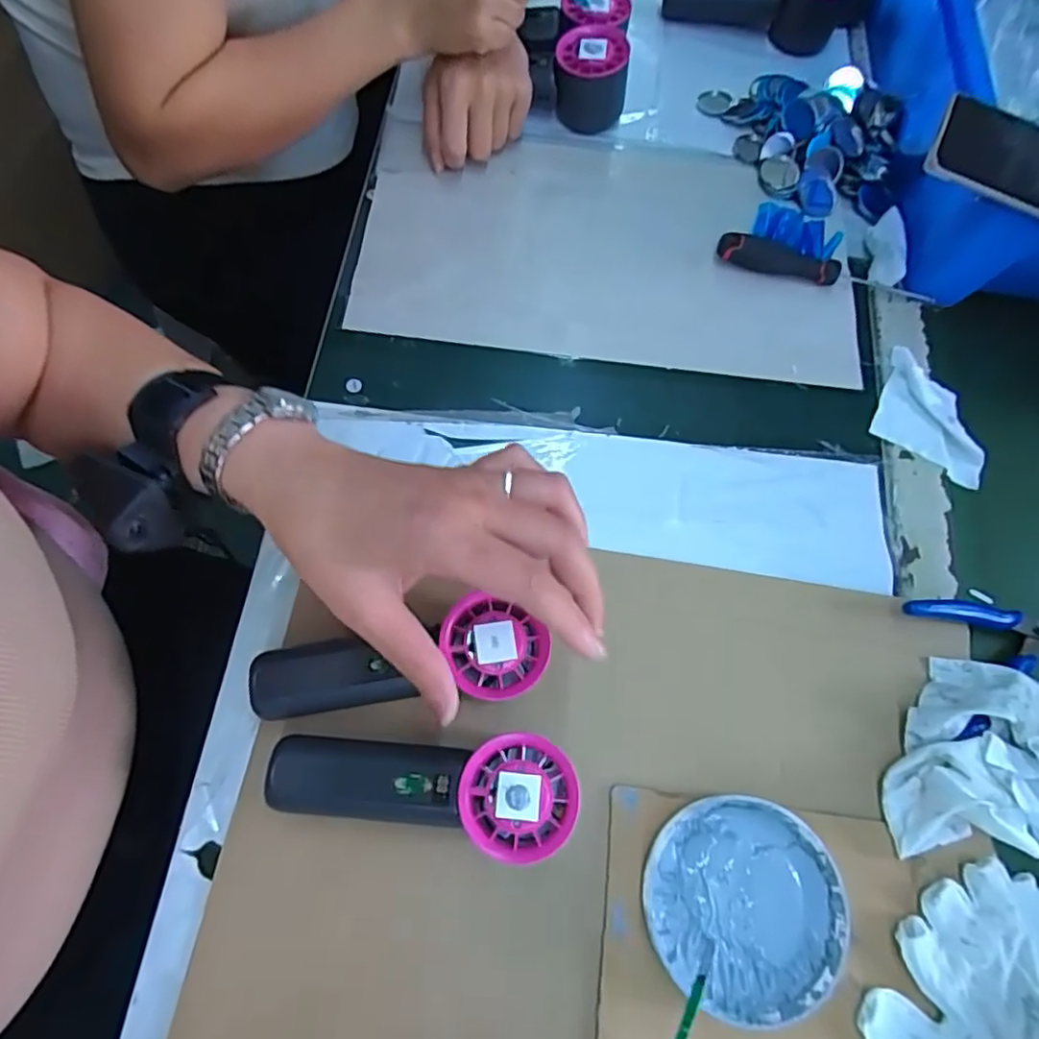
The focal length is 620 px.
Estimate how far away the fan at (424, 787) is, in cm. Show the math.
Edge pixels: (278, 742), (579, 813)
Actual size across the line of sight ≈ 15.8 cm
Size in pixels = √((579 - 278)² + (813 - 742)²) = 309 px
Depth = focal length · actual size / size in pixels = 620 · 15.8 / 309 = 31.7 cm
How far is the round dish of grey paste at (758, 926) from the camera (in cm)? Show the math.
Edge pixels: (746, 796), (746, 1029)
Actual size across the line of sight ≈ 12.1 cm
Size in pixels = 1029 - 796 = 233 px
Depth = focal length · actual size / size in pixels = 620 · 12.1 / 233 = 32.2 cm
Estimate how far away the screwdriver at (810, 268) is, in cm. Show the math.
Edge pixels: (715, 252), (932, 302)
Actual size across the line of sight ≈ 16.9 cm
Size in pixels = √((932 - 715)² + (302 - 252)²) = 223 px
Depth = focal length · actual size / size in pixels = 620 · 16.9 / 223 = 47.0 cm
